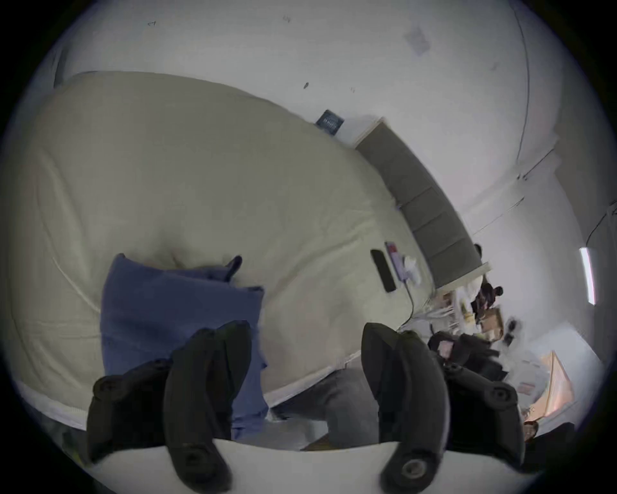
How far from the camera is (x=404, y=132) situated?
123.1cm

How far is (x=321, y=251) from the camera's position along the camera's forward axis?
41.2 cm

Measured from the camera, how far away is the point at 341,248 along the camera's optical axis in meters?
0.47

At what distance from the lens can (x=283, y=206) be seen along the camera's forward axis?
397 mm

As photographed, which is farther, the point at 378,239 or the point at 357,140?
the point at 357,140

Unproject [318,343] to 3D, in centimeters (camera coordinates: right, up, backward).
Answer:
(1.7, -16.9, -29.4)

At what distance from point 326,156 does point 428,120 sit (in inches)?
50.47

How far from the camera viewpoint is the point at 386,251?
2.134 ft

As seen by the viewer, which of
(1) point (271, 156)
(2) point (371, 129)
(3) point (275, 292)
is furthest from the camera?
(2) point (371, 129)

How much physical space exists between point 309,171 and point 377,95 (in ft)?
3.23

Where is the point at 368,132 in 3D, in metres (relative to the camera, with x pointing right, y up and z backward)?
(0.440, 0.849, -1.122)

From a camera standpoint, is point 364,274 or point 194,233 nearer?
point 194,233

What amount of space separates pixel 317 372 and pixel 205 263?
9.89 inches

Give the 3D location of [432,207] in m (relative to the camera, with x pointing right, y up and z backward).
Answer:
(0.654, 0.215, -0.809)

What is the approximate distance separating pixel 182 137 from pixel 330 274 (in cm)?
46.1

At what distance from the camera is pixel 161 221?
0.21 m

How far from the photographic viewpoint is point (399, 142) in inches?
37.56

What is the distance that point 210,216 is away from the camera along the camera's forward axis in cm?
27.0

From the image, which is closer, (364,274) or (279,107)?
(364,274)

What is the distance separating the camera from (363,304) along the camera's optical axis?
42.5 centimetres

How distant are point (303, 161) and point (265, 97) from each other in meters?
0.64

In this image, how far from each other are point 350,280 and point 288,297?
191 mm

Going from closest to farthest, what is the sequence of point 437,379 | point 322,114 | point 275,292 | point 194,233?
point 437,379 < point 194,233 < point 275,292 < point 322,114
